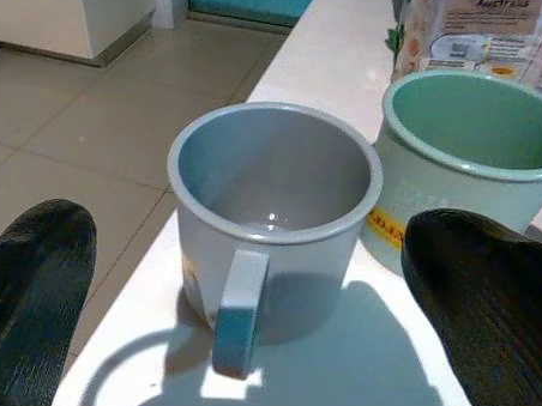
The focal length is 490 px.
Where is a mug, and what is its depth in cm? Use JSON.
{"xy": [277, 182], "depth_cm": 24.1}
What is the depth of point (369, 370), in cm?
20.9
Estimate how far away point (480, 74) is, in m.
0.237
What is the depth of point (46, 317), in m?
0.075
